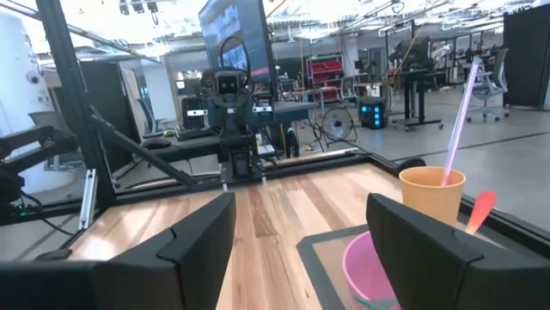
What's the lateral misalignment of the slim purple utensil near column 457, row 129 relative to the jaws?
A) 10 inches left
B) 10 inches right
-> B
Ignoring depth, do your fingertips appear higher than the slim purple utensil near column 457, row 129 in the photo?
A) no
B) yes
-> A
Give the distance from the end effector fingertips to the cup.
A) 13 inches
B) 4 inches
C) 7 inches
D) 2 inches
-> A
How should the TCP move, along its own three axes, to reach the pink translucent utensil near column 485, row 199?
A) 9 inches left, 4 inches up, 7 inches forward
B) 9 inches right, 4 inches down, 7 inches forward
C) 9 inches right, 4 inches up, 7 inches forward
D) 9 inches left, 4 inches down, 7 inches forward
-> B
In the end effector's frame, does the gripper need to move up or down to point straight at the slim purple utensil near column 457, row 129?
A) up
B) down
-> B
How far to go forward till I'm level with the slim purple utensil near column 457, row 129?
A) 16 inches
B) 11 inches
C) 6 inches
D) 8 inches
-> B
